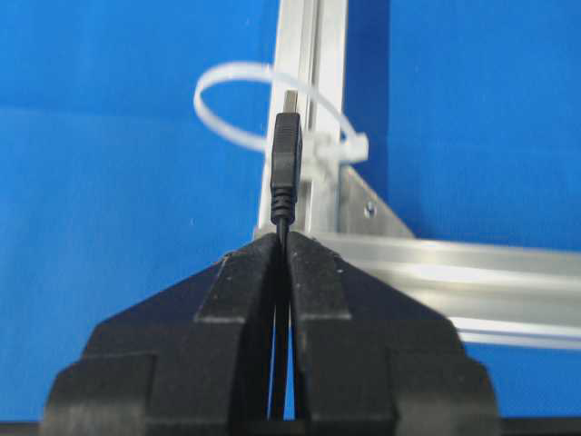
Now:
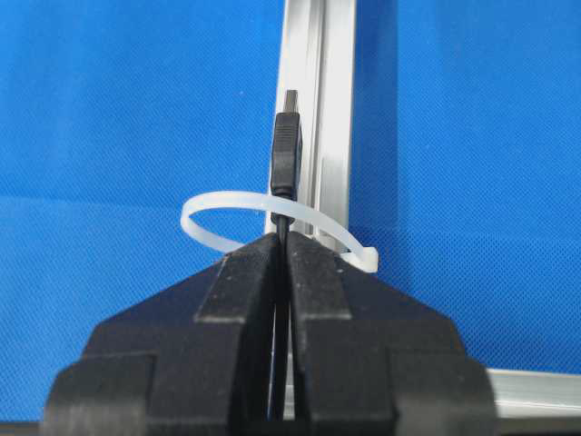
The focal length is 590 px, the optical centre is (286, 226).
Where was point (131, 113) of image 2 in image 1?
[143, 34]
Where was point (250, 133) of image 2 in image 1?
[253, 53]
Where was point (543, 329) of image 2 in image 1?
[519, 226]
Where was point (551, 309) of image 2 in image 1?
[527, 209]
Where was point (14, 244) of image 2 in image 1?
[36, 146]
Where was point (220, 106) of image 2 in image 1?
[226, 30]
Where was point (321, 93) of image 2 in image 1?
[320, 11]
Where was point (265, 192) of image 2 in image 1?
[267, 105]
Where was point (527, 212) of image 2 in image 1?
[508, 126]
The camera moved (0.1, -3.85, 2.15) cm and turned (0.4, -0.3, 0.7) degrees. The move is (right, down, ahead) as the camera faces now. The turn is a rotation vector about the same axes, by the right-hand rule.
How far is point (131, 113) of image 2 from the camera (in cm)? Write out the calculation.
Same point in image 1: (143, 34)
Lens distortion: small
Corrected for the turn = (143, 34) rotated by (-0.4, 0.3, -0.7) degrees = (144, 41)
Disparity in y = 41 - 113 = -72 px
Pixels from centre = 41 - 226 = -185 px
Depth = (focal length * move down - pixels from centre * move ahead) / disparity = (590 * (-3.85) - (-185) * 2.15) / (-72) = (-2271.5 - (-397.75)) / (-72) = -1873.75 / (-72) = 26.0 cm
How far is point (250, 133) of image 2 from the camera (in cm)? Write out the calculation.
Same point in image 1: (253, 53)
Lens distortion: small
Corrected for the turn = (253, 53) rotated by (-0.4, 0.3, -0.7) degrees = (254, 58)
Disparity in y = 58 - 133 = -75 px
Pixels from centre = 58 - 226 = -168 px
Depth = (focal length * move down - pixels from centre * move ahead) / disparity = (590 * (-3.85) - (-168) * 2.15) / (-75) = (-2271.5 - (-361.2)) / (-75) = -1910.3 / (-75) = 25.5 cm
